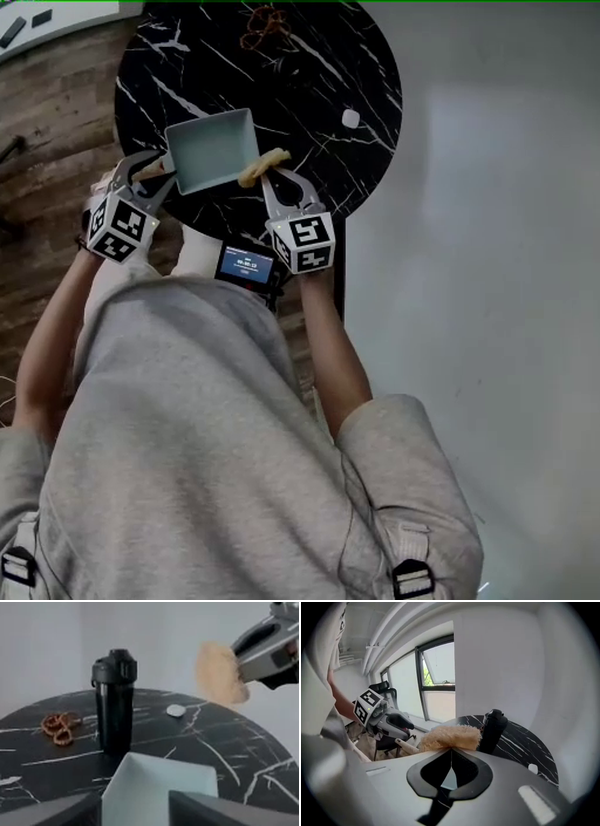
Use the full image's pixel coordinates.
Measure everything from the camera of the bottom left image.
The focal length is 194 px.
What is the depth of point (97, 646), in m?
1.121
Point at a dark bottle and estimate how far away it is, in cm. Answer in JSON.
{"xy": [114, 700], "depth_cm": 36.4}
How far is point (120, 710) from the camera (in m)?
0.374
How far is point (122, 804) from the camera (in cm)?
28.1
